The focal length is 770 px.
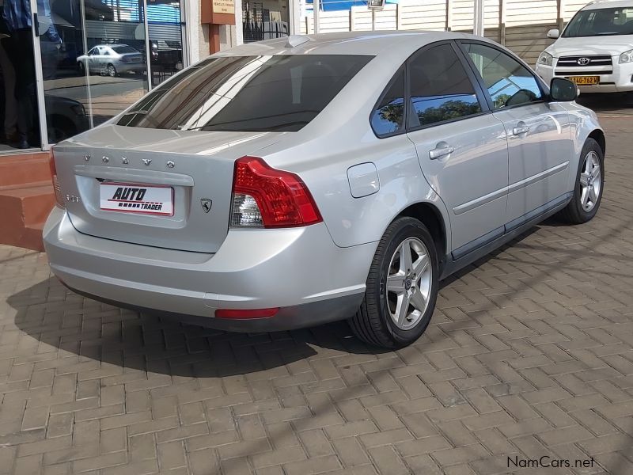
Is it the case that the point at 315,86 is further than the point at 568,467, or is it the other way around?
the point at 315,86

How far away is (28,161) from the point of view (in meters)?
7.39

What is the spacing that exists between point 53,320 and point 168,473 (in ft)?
7.10

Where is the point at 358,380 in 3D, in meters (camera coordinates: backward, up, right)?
(-3.85, -0.72, 0.21)

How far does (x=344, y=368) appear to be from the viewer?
399 centimetres

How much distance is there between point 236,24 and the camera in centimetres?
1034

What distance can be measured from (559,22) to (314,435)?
22.3m

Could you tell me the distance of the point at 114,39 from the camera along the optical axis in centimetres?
873

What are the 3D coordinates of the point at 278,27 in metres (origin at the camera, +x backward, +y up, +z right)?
(-11.30, 3.09, -0.55)

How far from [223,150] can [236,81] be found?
967 millimetres

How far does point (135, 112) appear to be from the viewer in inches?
178

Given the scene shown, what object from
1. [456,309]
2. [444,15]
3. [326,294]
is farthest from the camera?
[444,15]

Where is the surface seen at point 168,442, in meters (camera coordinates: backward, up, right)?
(-3.32, -0.89, -0.64)

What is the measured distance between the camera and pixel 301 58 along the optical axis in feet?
14.3

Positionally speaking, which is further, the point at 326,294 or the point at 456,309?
the point at 456,309

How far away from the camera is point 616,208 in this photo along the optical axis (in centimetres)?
715

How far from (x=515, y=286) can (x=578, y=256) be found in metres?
0.88

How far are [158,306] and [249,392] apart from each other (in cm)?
63

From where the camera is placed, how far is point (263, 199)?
11.0 feet

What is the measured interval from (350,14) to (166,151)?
23913mm

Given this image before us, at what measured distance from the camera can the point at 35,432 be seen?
346cm

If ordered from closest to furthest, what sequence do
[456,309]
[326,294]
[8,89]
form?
[326,294], [456,309], [8,89]

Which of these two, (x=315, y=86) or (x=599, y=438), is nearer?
(x=599, y=438)
